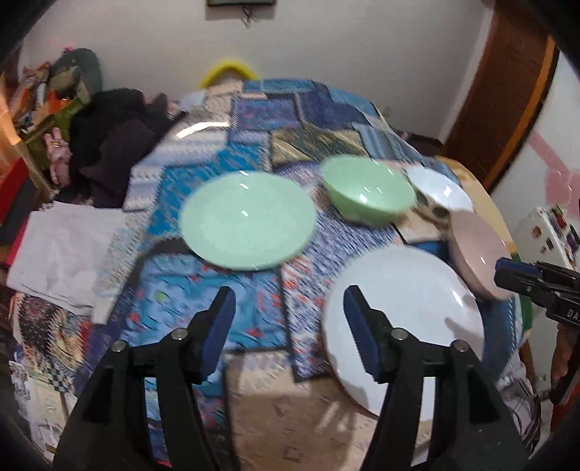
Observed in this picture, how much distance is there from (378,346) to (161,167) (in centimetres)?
53.5

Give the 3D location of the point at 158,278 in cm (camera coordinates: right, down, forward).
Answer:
(-15.5, 5.1, 22.5)

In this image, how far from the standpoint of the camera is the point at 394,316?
0.666 ft

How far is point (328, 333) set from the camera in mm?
171

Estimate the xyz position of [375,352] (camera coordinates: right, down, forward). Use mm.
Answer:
(31, 43, 69)

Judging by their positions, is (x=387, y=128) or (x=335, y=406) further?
(x=387, y=128)

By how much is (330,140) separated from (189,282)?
41.1 centimetres

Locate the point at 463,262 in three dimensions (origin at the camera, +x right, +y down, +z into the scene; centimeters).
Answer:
(20.8, 3.4, 20.8)

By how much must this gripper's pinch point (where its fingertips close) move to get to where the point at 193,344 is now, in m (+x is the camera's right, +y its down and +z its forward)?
(-0.035, 0.006, -0.062)

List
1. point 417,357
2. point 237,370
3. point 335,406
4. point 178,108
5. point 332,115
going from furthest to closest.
1. point 178,108
2. point 332,115
3. point 237,370
4. point 335,406
5. point 417,357

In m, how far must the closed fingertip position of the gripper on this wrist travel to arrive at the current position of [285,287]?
0.110

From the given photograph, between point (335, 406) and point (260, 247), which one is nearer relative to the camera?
point (335, 406)

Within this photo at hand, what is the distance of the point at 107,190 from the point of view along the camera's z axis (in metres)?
0.382

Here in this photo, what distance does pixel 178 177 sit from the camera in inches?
17.32

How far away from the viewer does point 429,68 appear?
121.9 centimetres

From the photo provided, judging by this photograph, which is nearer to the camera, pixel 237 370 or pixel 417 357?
pixel 417 357

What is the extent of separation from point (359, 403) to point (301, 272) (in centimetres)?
15.5

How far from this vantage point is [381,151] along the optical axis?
0.516 m

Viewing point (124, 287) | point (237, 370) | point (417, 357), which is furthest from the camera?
point (124, 287)

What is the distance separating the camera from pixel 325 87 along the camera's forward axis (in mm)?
682

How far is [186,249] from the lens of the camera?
25.7 cm

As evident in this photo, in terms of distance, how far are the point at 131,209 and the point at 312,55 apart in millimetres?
1437

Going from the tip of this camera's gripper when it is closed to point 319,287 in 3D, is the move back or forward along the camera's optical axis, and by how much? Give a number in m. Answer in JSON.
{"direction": "forward", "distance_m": 0.104}

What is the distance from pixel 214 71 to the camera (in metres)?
1.066

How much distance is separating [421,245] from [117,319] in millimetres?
412

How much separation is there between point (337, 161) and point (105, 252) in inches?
18.13

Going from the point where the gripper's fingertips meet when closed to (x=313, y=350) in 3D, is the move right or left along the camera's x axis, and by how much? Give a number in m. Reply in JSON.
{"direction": "right", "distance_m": 0.022}
